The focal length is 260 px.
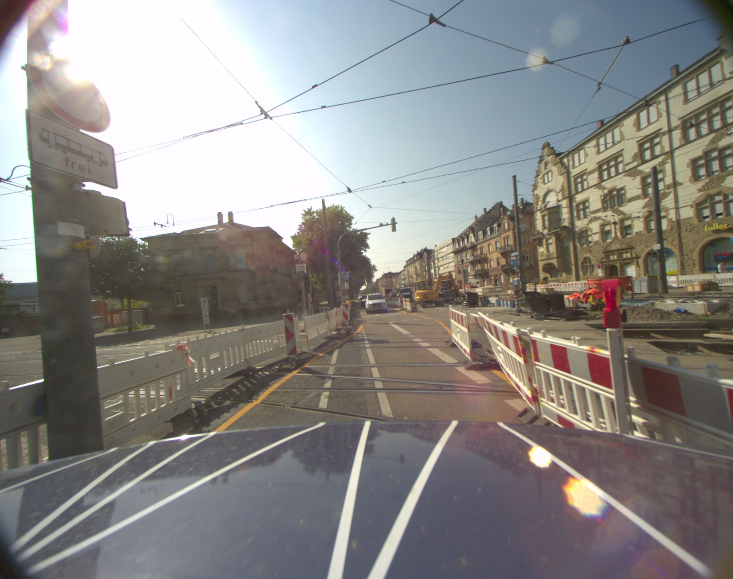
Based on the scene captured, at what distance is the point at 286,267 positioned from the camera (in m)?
39.8

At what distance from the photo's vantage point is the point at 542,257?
4061cm

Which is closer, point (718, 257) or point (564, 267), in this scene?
point (718, 257)

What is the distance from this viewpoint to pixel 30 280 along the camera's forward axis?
2.11 metres

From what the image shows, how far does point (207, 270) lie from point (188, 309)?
4.86 m

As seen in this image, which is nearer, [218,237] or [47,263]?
[47,263]

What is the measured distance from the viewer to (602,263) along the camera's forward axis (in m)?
31.2

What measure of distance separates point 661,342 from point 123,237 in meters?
34.4

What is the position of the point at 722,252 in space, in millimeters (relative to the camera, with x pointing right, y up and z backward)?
(29747, 3354, -21598)

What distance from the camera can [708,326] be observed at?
7.76 m

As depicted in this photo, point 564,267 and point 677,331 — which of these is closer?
point 677,331

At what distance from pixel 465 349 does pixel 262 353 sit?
4963 mm

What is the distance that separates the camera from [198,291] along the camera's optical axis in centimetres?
2928

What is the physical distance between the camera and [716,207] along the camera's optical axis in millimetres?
21418

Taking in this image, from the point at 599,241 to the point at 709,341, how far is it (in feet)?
102

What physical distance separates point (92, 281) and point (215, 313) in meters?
10.7

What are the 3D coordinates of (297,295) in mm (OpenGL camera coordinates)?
(-12172, -493, -44504)

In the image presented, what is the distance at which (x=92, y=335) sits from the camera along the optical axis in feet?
74.8

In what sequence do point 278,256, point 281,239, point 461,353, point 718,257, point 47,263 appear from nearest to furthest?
point 47,263 → point 461,353 → point 718,257 → point 278,256 → point 281,239

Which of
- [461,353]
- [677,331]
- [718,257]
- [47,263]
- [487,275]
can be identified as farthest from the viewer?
[487,275]

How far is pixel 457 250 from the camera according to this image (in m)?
73.8

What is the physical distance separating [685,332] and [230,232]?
34025mm

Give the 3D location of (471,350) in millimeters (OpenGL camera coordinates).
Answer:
(2080, -1165, -5172)
